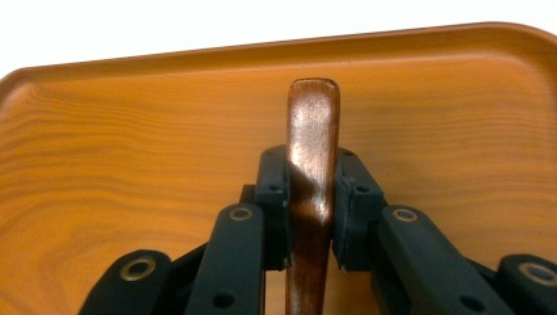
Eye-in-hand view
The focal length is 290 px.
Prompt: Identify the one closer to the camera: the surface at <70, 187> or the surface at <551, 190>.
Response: surface at <551, 190>

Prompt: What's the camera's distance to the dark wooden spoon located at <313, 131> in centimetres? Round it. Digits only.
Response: 8

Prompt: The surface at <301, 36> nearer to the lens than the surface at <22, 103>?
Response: Yes

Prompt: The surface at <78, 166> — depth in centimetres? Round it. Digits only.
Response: 19

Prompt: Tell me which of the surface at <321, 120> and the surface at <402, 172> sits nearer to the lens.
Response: surface at <321, 120>

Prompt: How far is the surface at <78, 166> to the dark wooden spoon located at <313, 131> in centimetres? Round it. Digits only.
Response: 18

